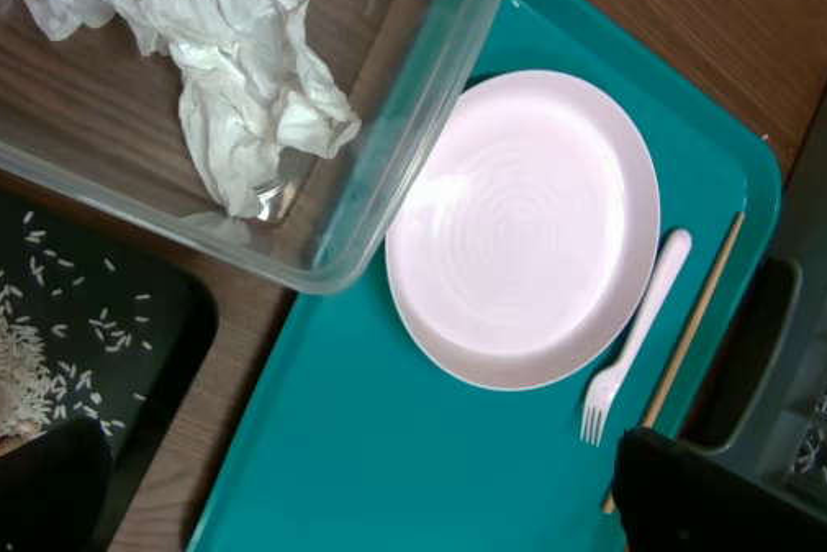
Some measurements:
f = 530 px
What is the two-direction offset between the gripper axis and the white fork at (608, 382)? 168 mm to the right and 163 mm down
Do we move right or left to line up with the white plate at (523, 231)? right
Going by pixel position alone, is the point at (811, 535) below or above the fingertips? below
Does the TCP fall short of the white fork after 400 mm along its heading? no
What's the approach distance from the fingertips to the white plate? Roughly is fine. 231 mm
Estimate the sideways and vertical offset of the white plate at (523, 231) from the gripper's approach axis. 98 mm to the right and 57 mm down
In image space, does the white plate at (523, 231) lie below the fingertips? no
